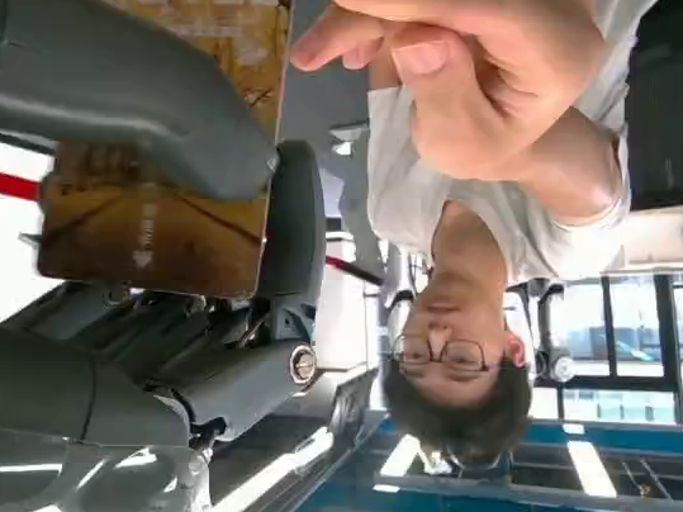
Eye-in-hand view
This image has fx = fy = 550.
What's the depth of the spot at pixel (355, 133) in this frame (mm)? I'd say 3648 mm.
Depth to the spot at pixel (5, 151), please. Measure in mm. It's roughly 3192 mm from the lens.
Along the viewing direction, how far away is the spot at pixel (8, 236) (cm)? Maybe 308.2 cm.
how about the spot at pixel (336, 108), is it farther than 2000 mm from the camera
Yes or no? Yes.
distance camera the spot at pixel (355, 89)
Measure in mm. Roughly 2961 mm from the viewpoint.
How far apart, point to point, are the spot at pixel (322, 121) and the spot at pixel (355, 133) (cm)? Looks like 32.1 cm.
